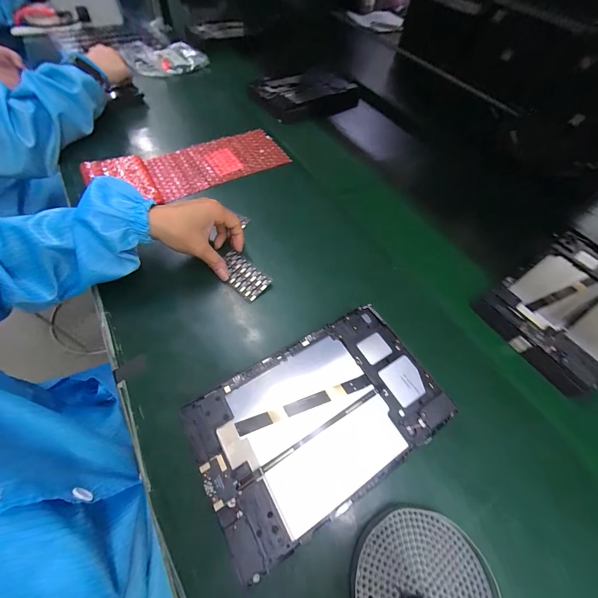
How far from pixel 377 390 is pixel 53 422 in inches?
12.54

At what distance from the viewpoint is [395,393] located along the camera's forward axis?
28.6 centimetres

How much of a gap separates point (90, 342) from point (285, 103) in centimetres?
101.3

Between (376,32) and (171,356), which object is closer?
(171,356)

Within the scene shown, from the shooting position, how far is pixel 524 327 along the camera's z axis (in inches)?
13.51

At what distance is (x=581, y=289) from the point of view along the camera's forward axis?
1.255ft

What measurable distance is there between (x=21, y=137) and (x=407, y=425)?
0.68 metres

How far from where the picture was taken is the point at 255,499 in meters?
0.23

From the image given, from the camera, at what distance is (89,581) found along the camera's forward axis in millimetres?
235

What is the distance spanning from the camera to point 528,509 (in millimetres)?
269

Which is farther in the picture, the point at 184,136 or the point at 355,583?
the point at 184,136

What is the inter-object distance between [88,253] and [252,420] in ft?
0.82

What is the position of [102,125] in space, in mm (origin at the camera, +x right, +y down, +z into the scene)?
(-387, -340, 534)

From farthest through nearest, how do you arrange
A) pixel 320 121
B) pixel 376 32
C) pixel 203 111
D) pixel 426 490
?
pixel 376 32, pixel 203 111, pixel 320 121, pixel 426 490

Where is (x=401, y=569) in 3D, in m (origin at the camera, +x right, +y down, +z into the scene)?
(0.086, 0.228, 0.229)

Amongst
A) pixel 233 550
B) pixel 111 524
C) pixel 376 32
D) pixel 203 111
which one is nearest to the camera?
pixel 233 550

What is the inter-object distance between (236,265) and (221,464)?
0.24 m

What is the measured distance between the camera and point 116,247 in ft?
0.97

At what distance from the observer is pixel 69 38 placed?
0.76 meters

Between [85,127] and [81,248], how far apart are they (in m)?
0.37

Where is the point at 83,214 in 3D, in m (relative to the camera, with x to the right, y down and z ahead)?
(-0.219, -0.085, 0.276)

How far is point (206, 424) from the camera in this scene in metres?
0.26

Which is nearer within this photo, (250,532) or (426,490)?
(250,532)
